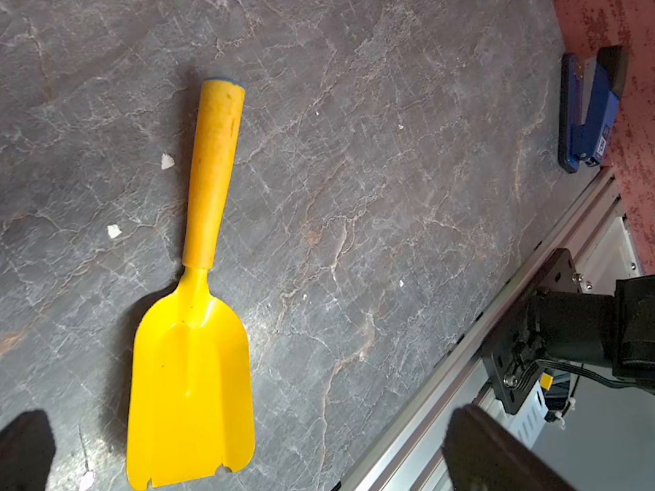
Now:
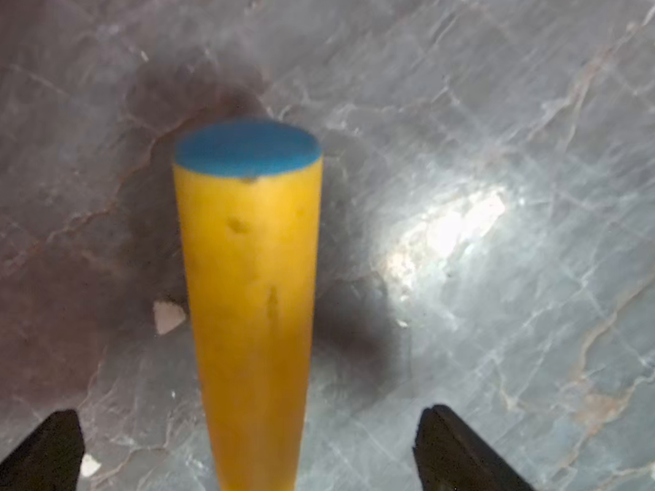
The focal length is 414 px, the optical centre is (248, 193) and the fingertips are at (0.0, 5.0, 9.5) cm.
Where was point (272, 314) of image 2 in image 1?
[231, 129]
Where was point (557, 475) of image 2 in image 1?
[302, 266]
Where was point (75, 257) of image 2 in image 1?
[134, 126]
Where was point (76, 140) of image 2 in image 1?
[146, 81]
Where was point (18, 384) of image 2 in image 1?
[91, 179]
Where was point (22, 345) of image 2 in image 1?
[100, 159]
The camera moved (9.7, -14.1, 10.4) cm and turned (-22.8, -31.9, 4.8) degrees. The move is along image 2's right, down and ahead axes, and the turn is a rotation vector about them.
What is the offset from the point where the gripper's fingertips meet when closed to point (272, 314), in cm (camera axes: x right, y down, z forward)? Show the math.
Same point in image 1: (231, 129)
Lens distortion: small
With the camera's turn undone = (231, 129) rotated by (22.8, 31.9, -4.8) degrees = (490, -104)
Parallax in y = -104 − 314 = -418 px
Pixels from centre = -104 − 193 = -297 px
Depth = (focal length × move down − pixels from centre × move ahead) ÷ parallax = (414 × (-14.1) − (-297) × 10.4) ÷ (-418) = (-5837.4 − (-3088.8)) ÷ (-418) = -2748.6 ÷ (-418) = 6.6 cm
Right of the camera = (x − centre x) × depth ÷ focal length = (272 − 248) × 6.6 ÷ 414 = 0.4 cm
Down from the camera = (y − centre y) × depth ÷ focal length = (314 − 193) × 6.6 ÷ 414 = 1.9 cm
Offset = (right, down, depth) − fingertips = (0.4, 1.9, 6.6) − (0.0, 5.0, 9.5) = (0.4, -3.1, -2.9) cm
Between the fingers? no
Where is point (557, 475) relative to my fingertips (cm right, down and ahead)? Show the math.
Same point in image 1: (302, 266)
Lens distortion: small
With the camera's turn undone = (302, 266) rotated by (22.8, 31.9, -4.8) degrees = (594, 72)
Parallax in y = 72 − 475 = -403 px
Pixels from centre = 72 − 193 = -121 px
Depth = (focal length × move down − pixels from centre × move ahead) ÷ parallax = (414 × (-14.1) − (-121) × 10.4) ÷ (-403) = (-5837.4 − (-1258.4)) ÷ (-403) = -4579 ÷ (-403) = 11.4 cm
Right of the camera ≈ 8.5 cm
Down from the camera ≈ 7.3 cm
Offset = (right, down, depth) − fingertips = (8.5, 7.3, 11.4) − (0.0, 5.0, 9.5) = (8.5, 2.3, 1.9) cm
Between the fingers? no
